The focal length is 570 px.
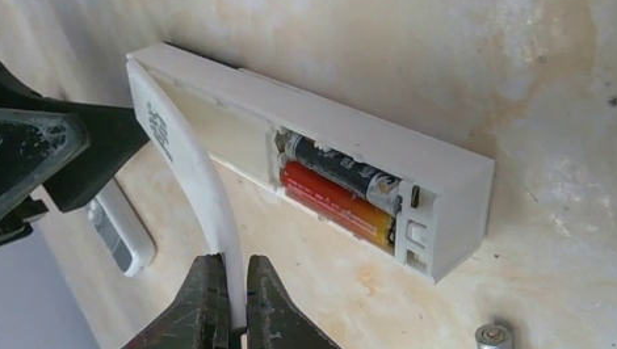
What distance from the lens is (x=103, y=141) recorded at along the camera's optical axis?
280 mm

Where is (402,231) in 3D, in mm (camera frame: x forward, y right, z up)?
(147, 23, -15)

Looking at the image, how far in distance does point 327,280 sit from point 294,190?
66mm

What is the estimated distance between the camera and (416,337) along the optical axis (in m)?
0.202

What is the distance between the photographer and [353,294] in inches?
8.62

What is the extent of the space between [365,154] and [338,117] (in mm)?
23

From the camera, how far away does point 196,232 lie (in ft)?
1.018

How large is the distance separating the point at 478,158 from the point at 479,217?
16mm

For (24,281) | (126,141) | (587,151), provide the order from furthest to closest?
(24,281) → (126,141) → (587,151)

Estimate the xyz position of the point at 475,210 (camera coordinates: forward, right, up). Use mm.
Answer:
(150, 42, -9)

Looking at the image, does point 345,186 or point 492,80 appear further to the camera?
point 345,186

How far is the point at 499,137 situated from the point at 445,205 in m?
0.023

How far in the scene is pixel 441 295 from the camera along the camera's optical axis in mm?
183

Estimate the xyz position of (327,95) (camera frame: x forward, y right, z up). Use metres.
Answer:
(0.182, 0.006, 0.025)

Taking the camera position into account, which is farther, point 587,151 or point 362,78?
point 362,78

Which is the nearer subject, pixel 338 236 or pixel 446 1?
pixel 446 1

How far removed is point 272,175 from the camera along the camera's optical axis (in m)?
0.182

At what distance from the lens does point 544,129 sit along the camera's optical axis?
0.439 ft

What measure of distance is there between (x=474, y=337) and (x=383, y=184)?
0.067m

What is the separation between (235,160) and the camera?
0.194 meters

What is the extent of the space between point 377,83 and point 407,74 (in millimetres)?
11

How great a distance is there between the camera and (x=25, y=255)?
2.330ft

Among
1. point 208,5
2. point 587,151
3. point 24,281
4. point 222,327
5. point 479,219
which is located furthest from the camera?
point 24,281
